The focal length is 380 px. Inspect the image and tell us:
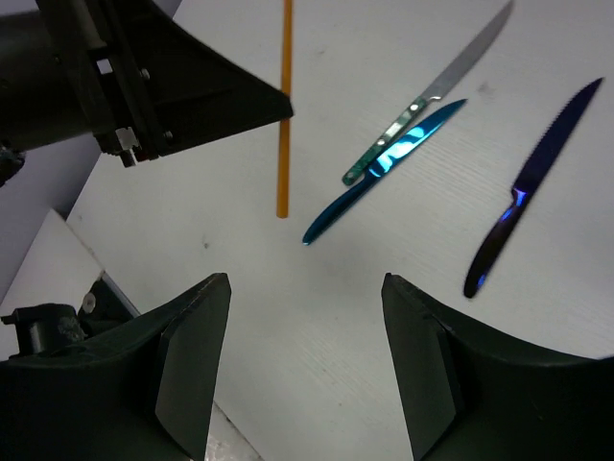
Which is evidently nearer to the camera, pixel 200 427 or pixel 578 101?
pixel 200 427

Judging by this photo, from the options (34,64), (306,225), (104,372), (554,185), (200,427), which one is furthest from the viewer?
(306,225)

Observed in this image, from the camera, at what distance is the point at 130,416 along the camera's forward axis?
6.9cm

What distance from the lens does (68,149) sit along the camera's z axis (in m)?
0.603

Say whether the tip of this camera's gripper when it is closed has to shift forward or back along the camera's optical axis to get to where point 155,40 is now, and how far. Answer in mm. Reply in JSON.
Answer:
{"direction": "forward", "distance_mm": 31}

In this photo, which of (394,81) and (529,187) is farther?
(394,81)

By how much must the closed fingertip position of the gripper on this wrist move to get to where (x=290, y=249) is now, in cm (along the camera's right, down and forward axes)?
(-1.5, 0.2, 27.3)

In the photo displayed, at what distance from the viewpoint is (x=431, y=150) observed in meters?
0.368

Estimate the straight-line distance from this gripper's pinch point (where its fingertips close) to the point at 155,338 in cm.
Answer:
7.4

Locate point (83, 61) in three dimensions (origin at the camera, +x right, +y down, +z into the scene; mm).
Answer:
(-91, -69, 155)

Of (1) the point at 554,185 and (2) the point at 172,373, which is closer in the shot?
(2) the point at 172,373

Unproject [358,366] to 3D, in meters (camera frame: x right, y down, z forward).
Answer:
(0.053, 0.134, 0.368)

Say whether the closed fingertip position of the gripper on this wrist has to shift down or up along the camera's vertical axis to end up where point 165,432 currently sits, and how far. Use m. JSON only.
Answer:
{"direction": "down", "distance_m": 0.025}

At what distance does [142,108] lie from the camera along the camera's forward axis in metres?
0.172

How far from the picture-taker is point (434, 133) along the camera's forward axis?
370 millimetres

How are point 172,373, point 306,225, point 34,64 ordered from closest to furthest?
point 172,373 → point 34,64 → point 306,225

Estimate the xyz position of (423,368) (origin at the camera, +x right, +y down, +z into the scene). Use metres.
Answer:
(0.031, 0.035, 0.096)

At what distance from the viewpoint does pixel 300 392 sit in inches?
15.37

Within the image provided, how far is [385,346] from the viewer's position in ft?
1.180

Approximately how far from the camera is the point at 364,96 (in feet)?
1.344

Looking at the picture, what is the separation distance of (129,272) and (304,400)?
1.017ft

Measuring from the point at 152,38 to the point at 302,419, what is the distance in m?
0.359

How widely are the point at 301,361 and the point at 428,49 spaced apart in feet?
1.142

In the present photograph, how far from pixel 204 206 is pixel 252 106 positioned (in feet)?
0.987

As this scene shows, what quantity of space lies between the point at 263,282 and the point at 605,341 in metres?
0.314

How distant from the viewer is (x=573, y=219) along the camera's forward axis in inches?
12.09

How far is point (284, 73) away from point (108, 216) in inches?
17.74
